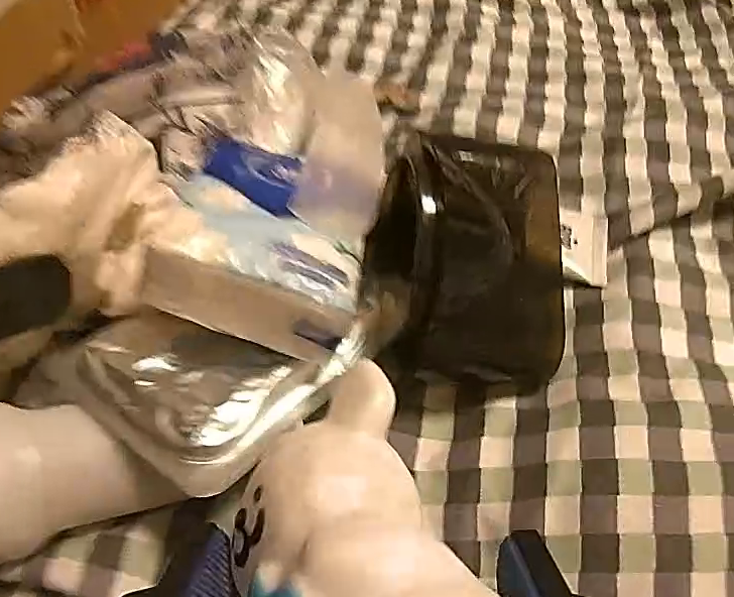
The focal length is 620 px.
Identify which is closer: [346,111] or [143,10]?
[346,111]

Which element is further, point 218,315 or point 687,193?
point 687,193

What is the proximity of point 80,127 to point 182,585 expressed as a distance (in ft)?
0.63

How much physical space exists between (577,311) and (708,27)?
214 millimetres

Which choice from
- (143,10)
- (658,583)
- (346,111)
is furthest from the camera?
(143,10)

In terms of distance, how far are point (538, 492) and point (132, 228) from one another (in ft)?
0.41

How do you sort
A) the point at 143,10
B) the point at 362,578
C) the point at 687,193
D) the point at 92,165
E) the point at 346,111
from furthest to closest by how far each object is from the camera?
the point at 143,10
the point at 346,111
the point at 687,193
the point at 92,165
the point at 362,578

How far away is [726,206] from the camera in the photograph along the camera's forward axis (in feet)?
0.68

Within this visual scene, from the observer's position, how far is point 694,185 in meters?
0.21

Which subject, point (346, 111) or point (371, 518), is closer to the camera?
point (371, 518)

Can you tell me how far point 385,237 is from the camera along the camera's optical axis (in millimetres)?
169

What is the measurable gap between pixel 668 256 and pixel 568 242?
36 millimetres

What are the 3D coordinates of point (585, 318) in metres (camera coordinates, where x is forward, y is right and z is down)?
(0.183, 0.067, 0.005)

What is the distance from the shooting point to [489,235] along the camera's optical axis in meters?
0.16

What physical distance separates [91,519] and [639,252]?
0.611 feet

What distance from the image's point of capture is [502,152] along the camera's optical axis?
0.17 meters

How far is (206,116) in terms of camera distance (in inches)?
8.38

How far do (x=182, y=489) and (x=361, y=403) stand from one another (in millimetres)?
58

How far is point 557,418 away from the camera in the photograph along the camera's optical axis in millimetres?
159

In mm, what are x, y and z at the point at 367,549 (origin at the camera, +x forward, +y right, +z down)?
(91, 0, 39)

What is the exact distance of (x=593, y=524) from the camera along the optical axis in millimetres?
136

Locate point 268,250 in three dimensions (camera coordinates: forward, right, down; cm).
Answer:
(14.4, -2.3, -1.1)

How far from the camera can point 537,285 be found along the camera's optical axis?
0.16 metres
